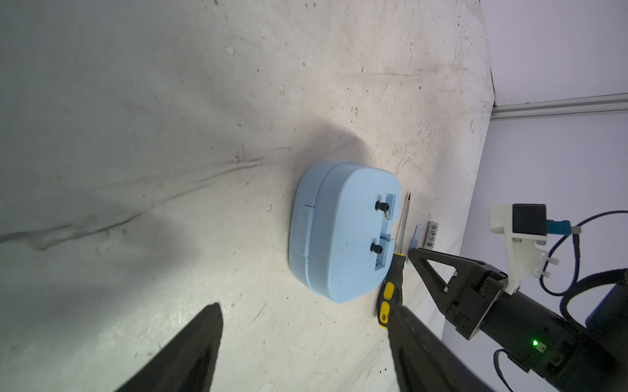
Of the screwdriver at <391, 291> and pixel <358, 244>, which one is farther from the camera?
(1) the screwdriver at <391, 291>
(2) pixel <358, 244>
1
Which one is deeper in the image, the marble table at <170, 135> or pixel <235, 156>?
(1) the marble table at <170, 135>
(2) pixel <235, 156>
2
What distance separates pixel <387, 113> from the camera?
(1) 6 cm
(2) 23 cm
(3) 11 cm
2
